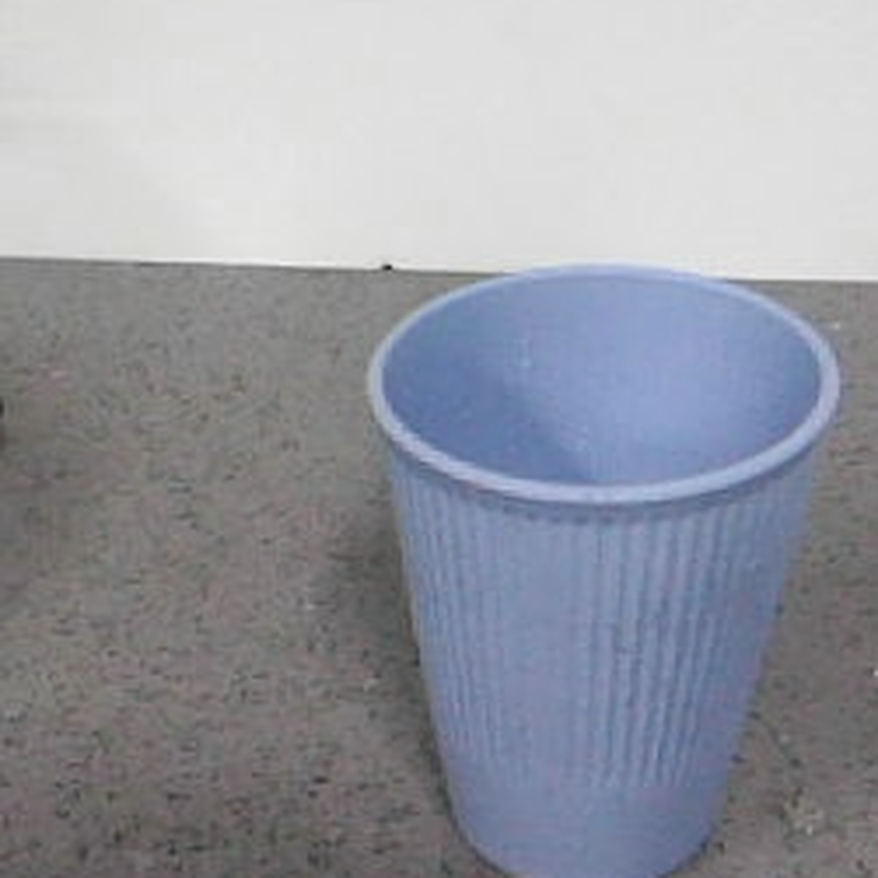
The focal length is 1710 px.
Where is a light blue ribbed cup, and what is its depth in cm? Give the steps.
Position in the image: (603, 428)
Edges: (478, 849), (635, 269)
Apparent span = √((635 - 478)² + (849 - 269)²) = 601 px
Physical span ≈ 12.0 cm
Depth = focal length × physical span / apparent span = 1710 × 12.0 / 601 = 34.1 cm
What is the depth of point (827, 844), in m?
0.354
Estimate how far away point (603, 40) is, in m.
0.513
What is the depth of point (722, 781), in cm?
34.3
